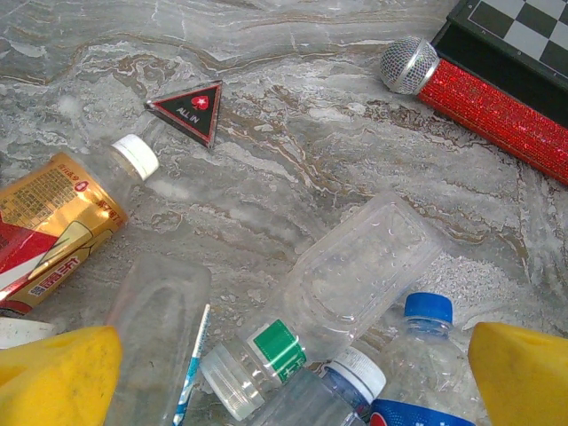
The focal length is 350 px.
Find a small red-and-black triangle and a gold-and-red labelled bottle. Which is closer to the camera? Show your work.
Small red-and-black triangle: at (191, 108), depth ≈ 28.9 cm
Gold-and-red labelled bottle: at (53, 222), depth ≈ 18.8 cm
Depths: 18.8 < 28.9
Closer: gold-and-red labelled bottle
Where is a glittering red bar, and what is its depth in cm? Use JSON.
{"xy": [497, 102], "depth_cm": 30.6}
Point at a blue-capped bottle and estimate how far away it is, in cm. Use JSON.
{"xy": [426, 351], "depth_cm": 20.3}
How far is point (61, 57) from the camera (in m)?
0.297
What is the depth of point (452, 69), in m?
0.309
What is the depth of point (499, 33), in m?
0.344
